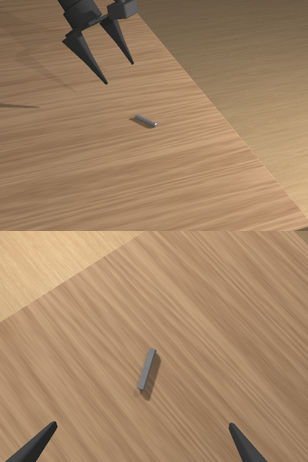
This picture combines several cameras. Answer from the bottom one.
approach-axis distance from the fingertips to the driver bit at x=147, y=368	100 mm
